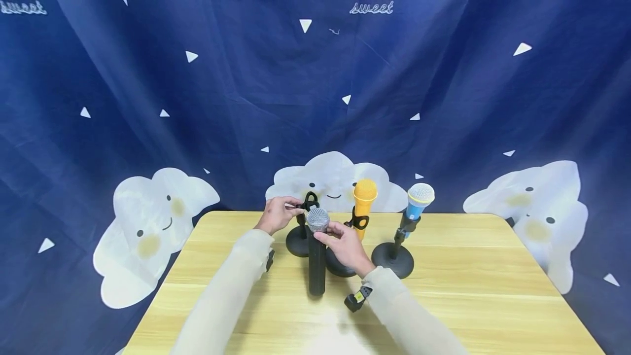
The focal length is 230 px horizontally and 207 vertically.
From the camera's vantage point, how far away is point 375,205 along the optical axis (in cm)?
77.4

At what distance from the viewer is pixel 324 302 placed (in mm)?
570

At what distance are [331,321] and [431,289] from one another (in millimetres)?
258

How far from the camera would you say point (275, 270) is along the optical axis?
630 mm

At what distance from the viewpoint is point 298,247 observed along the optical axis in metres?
0.68

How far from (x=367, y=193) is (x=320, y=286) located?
0.27m

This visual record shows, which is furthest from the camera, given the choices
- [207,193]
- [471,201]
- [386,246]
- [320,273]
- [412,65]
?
[207,193]

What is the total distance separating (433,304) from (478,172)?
39.9cm

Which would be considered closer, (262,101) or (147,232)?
(262,101)

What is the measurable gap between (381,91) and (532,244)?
2.031 feet

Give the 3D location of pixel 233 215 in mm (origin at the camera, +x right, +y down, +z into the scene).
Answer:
(-294, 147, 804)

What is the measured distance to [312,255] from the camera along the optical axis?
51.4 centimetres

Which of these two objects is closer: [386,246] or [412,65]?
[412,65]

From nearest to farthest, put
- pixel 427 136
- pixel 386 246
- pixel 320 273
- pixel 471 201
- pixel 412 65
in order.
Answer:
pixel 412 65
pixel 320 273
pixel 427 136
pixel 386 246
pixel 471 201

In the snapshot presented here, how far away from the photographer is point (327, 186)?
0.71 meters

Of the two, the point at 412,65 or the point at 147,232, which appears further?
the point at 147,232

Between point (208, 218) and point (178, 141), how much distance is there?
301 millimetres

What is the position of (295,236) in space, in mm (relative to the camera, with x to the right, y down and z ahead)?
(-68, 198, 698)

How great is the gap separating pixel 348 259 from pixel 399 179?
0.34m

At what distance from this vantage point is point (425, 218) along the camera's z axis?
75.3 centimetres

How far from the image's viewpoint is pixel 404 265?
615 mm

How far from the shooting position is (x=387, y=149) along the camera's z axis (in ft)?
2.01

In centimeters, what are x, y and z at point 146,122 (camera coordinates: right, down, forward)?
(-42.8, -15.2, 57.7)
